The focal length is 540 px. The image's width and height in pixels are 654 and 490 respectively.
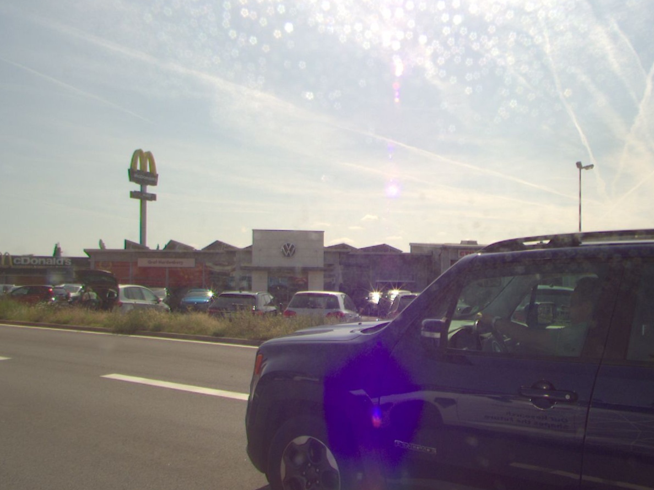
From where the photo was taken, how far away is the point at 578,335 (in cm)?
245

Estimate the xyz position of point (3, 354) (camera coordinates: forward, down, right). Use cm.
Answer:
(1069, 199, -601)

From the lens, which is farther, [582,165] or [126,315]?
[582,165]

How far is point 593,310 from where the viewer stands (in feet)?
8.50

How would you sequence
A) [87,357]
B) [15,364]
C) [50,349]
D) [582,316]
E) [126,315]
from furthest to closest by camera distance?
[126,315] → [50,349] → [87,357] → [15,364] → [582,316]

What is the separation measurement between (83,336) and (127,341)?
1.91 meters

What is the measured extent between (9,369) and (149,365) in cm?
208

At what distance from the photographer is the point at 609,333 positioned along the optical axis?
2220mm

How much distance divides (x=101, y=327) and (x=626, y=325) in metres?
14.7

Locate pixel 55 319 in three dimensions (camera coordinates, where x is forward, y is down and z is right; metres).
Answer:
(16.47, 2.11, -7.79)

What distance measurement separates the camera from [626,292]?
7.30 ft

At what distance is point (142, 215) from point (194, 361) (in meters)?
46.9

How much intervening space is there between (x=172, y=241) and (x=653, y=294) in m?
38.3

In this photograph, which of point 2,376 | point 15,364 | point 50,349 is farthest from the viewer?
point 50,349

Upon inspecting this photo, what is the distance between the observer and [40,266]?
5439cm

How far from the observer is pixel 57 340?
12.7 metres

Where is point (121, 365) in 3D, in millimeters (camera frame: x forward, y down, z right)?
(9086, 1889, -3300)

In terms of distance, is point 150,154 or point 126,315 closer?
point 126,315

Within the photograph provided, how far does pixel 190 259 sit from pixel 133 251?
146 inches

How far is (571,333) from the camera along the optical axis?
252 centimetres

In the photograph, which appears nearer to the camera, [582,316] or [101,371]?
[582,316]

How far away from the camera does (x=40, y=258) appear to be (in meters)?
54.4

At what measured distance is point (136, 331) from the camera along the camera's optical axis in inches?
545
